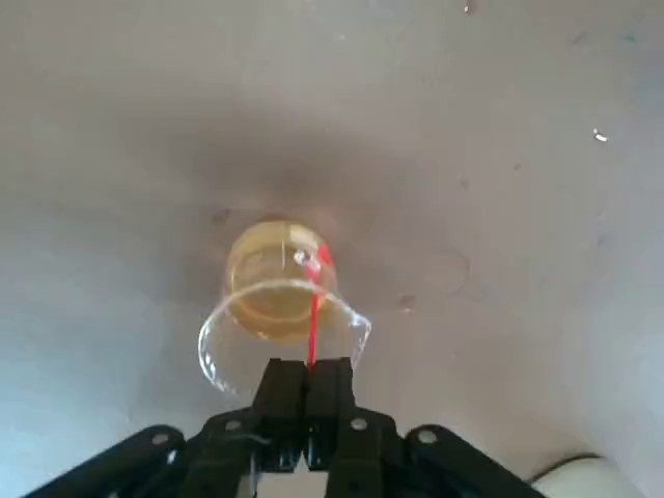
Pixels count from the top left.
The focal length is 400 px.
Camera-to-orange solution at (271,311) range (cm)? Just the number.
26.4

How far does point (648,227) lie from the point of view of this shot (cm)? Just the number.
30.0

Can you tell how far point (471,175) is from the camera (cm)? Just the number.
26.8

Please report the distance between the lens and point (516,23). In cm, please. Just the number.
23.1

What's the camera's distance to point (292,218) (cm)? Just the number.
26.7

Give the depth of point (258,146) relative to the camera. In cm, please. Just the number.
24.5

